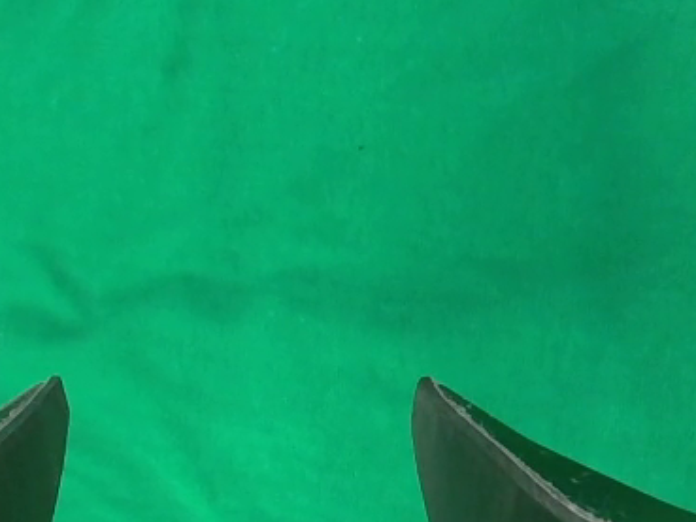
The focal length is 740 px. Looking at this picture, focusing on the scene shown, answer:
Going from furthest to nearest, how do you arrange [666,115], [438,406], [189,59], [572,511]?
[189,59] → [666,115] → [438,406] → [572,511]

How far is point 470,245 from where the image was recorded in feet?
0.75

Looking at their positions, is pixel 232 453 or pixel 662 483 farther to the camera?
pixel 232 453

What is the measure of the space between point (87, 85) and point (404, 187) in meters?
0.12

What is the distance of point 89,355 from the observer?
0.876ft

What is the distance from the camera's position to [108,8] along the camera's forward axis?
0.834 ft

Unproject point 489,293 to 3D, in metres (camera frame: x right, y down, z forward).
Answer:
(0.042, 0.010, 0.228)

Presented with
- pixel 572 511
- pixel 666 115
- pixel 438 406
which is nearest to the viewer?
pixel 572 511

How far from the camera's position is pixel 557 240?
22.2 cm

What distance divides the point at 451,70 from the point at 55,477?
0.524ft

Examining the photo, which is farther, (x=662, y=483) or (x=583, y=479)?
(x=662, y=483)

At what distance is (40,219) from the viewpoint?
268mm

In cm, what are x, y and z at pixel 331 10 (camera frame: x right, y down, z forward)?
(-0.6, -7.8, 23.4)

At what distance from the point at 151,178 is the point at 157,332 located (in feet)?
0.18

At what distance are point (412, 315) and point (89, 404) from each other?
0.13 m

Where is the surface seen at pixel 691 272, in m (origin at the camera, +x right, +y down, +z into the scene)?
(0.092, 0.003, 0.214)

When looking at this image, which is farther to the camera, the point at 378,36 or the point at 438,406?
the point at 378,36

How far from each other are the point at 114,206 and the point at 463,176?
0.401 feet

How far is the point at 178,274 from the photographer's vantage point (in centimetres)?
25.5

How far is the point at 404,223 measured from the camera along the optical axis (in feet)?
0.77

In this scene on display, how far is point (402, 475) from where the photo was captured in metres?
0.24

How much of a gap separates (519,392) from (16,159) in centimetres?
19.8

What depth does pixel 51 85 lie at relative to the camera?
0.862ft
